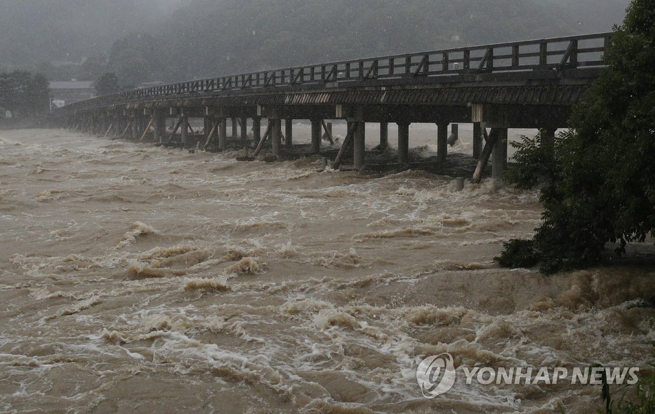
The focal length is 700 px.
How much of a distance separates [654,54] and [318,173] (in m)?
17.6

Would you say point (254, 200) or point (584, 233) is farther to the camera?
point (254, 200)

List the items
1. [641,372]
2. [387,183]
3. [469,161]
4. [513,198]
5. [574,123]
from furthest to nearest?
[469,161], [387,183], [513,198], [574,123], [641,372]

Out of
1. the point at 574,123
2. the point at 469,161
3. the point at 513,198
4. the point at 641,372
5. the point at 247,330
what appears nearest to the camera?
the point at 641,372

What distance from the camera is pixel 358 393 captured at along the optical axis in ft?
24.8

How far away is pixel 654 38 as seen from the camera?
9.84 meters

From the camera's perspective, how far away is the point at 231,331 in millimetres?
9336

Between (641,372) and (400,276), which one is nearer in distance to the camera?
(641,372)

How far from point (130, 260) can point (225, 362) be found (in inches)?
214

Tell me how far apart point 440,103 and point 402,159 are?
8.62 meters

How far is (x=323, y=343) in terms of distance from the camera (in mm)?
8844

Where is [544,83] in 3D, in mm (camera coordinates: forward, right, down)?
(17391, 5347, -3049)

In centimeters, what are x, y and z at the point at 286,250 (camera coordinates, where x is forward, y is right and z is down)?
(1335, -78, 82)

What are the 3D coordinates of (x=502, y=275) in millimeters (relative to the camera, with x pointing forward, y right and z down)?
(10977, 2727, 1067)

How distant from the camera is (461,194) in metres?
19.7

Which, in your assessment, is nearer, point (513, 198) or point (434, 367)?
point (434, 367)

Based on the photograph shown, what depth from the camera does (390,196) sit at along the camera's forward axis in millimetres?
20719

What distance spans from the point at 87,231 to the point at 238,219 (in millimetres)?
3507

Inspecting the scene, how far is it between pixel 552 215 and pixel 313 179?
14.8 m

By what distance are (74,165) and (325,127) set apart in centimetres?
1694

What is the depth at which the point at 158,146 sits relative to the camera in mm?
49188

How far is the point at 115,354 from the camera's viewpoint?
28.4ft

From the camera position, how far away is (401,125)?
3006 cm
